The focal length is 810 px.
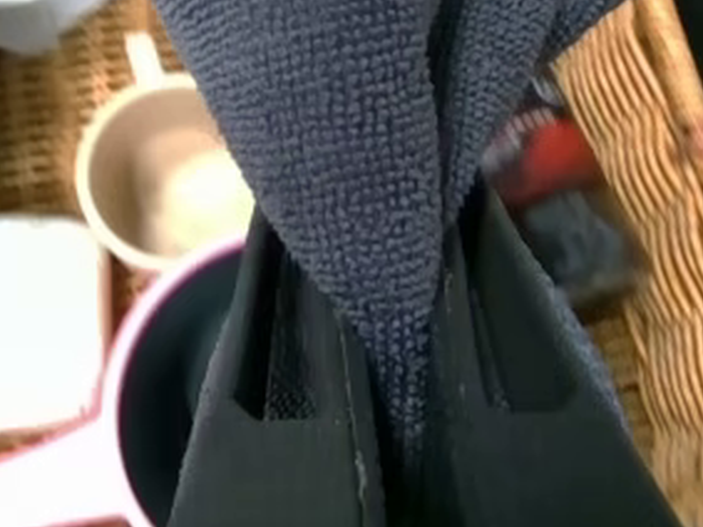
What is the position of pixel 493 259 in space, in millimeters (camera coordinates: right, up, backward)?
(16, 1, -93)

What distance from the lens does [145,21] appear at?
0.876 feet

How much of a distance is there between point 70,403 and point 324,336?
0.501 feet

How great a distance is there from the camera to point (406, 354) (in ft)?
0.278

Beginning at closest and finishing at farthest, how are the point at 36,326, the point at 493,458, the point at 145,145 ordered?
the point at 493,458
the point at 36,326
the point at 145,145

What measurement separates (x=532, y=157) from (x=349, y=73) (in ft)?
0.526

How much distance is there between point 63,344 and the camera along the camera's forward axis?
8.47 inches

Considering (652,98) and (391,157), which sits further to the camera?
(652,98)

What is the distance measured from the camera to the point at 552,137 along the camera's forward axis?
9.14 inches

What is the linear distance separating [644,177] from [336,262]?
172mm

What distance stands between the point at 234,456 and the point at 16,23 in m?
0.217

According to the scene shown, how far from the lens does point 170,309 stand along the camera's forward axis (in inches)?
7.89

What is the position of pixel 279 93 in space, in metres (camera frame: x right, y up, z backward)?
(-0.007, 0.017, -0.079)

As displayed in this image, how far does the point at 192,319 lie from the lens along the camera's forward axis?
0.211m

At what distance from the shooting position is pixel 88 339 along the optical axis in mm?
217

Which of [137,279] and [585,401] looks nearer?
[585,401]

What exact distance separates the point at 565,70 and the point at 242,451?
0.717 ft

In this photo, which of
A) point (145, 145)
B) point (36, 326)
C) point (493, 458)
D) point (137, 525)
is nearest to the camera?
point (493, 458)

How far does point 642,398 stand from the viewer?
0.260 metres

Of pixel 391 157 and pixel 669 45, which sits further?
pixel 669 45

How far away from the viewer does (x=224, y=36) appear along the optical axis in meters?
0.078

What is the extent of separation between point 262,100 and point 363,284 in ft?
0.071

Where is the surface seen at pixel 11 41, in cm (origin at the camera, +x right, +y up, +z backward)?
(-11.1, 7.3, -25.1)
